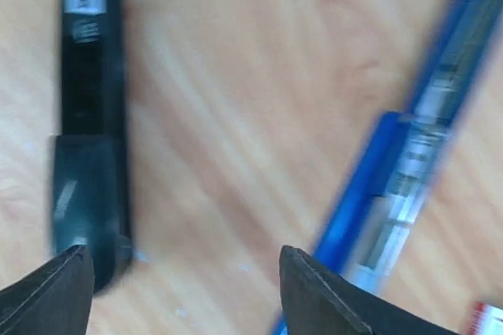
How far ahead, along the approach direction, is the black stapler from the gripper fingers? ~3.3 cm
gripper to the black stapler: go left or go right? left
